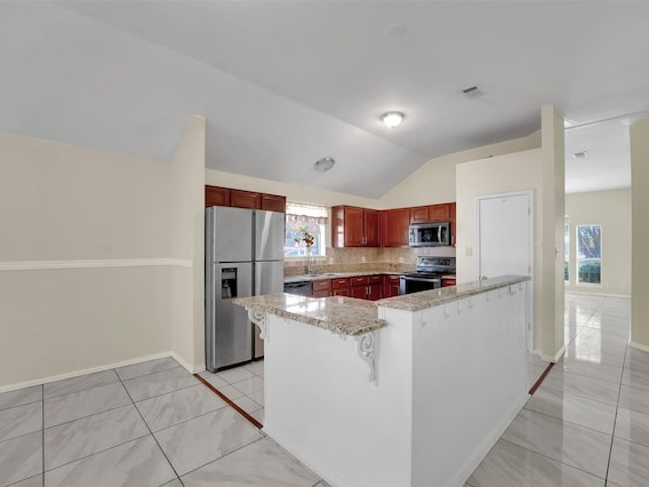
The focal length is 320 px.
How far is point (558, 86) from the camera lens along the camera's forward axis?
10.3ft

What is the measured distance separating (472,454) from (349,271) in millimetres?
4449

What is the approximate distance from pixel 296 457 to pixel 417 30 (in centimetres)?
309

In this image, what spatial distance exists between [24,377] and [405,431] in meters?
3.66

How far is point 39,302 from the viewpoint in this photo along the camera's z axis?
3.22m

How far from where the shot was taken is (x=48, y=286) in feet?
10.7

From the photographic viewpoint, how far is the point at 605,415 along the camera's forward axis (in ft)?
8.16

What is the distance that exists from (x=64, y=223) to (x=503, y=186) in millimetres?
5064

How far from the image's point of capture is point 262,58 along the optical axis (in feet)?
9.26

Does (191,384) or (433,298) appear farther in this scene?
(191,384)

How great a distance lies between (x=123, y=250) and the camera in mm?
3717

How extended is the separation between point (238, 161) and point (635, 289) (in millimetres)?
5527

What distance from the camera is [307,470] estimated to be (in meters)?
1.92

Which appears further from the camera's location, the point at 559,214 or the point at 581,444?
the point at 559,214

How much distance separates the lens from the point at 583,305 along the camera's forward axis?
6844mm

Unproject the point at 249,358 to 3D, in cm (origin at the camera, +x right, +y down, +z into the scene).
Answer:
(-86, 133, 375)

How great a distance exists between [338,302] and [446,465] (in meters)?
1.04

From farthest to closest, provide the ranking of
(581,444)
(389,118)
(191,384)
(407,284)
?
(407,284)
(389,118)
(191,384)
(581,444)

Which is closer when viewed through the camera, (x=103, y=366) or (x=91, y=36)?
(x=91, y=36)

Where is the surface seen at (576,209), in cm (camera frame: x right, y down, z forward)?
(680, -91, 852)

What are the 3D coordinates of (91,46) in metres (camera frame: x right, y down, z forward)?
(-1.84, -1.56, 2.60)

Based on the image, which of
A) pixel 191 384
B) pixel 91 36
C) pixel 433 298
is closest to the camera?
pixel 433 298

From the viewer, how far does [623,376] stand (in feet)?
10.5
